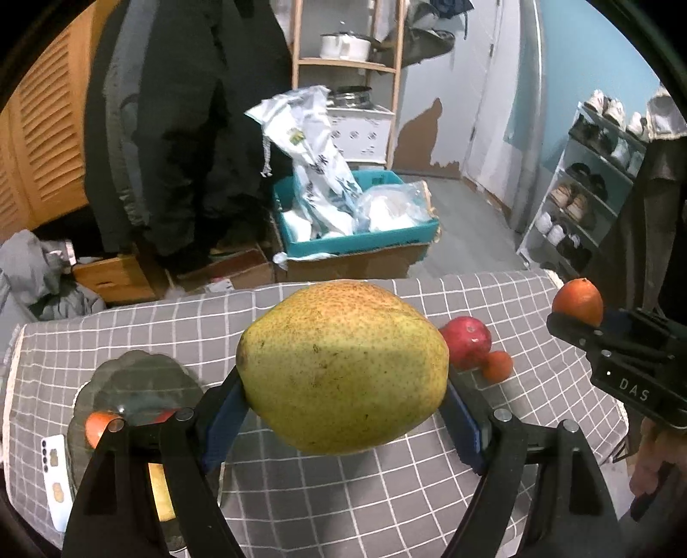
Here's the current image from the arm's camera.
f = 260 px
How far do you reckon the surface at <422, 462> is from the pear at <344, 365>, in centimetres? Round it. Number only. 25
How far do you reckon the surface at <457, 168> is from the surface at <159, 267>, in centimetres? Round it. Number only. 192
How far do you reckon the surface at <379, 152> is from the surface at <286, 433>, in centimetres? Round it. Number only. 78
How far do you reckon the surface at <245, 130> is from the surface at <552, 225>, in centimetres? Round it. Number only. 126
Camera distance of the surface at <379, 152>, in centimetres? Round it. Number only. 70
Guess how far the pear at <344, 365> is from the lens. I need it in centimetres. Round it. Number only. 8
